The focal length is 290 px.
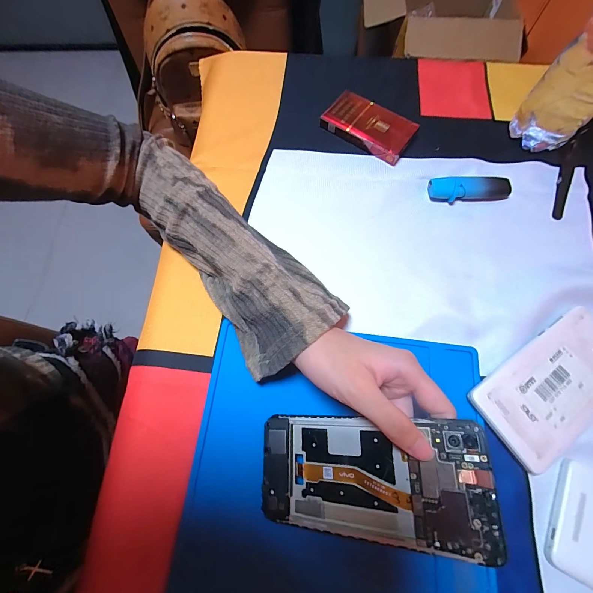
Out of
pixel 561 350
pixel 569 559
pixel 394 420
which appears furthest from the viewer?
pixel 561 350

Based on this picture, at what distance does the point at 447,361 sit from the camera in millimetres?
257

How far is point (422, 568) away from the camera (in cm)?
21.0

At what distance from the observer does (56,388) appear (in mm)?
341

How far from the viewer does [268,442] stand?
228 millimetres

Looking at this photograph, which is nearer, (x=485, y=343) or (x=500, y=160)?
(x=485, y=343)

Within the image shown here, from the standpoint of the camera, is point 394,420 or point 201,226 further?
point 201,226

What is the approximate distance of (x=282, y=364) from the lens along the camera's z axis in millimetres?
219

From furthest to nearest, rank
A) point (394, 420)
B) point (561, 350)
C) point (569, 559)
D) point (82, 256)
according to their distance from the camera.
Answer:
point (82, 256) → point (561, 350) → point (569, 559) → point (394, 420)

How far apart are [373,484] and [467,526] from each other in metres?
0.053

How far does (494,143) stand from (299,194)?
0.788 ft

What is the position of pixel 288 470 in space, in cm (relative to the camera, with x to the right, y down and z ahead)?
(-0.6, 13.0, 21.9)

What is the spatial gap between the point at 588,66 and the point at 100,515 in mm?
566

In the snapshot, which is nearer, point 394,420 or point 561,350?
point 394,420

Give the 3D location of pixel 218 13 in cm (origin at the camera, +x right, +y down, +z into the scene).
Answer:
(-13.9, -50.9, 52.8)

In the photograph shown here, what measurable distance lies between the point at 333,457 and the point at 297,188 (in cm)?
26.4

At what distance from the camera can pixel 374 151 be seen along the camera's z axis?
332mm

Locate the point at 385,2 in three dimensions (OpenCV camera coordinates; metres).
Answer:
(0.252, -0.831, 0.831)

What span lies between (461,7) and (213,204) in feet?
3.641

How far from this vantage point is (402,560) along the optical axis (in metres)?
0.213

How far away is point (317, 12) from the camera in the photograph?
2.246ft

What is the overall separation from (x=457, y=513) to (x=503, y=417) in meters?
0.101

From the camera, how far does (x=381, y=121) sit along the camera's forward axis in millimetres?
335
